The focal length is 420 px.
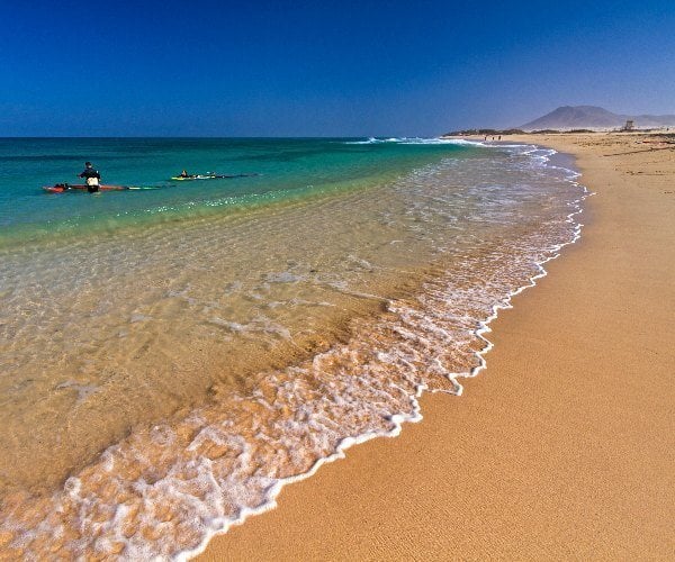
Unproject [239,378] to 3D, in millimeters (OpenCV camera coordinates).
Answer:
(-1039, 1027, 4453)

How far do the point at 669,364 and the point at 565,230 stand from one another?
676 cm

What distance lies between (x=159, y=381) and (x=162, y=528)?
6.38 feet

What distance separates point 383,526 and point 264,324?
343 centimetres

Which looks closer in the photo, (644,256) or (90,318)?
(90,318)

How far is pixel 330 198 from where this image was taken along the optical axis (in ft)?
56.2

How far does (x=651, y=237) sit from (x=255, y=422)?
365 inches

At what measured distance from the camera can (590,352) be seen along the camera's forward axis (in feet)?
15.2

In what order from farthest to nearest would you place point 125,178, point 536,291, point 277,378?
point 125,178, point 536,291, point 277,378

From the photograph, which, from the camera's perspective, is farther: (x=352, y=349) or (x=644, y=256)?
(x=644, y=256)

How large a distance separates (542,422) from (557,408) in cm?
27

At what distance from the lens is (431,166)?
31172mm

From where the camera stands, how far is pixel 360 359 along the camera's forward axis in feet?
15.6

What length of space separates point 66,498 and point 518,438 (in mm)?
3400

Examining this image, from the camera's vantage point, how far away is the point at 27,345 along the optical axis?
5.30 m

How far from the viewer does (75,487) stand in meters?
3.08

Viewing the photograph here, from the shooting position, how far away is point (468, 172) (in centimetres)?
2564

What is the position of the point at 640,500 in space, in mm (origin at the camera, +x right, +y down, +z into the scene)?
(1993, 1446, 2773)

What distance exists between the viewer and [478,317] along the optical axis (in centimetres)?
571

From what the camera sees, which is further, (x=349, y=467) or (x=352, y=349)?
(x=352, y=349)

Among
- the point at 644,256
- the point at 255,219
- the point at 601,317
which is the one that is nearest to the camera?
the point at 601,317

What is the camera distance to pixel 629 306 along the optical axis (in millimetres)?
5695

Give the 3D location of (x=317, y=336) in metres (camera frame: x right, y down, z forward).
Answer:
(-0.25, 0.70, 5.32)
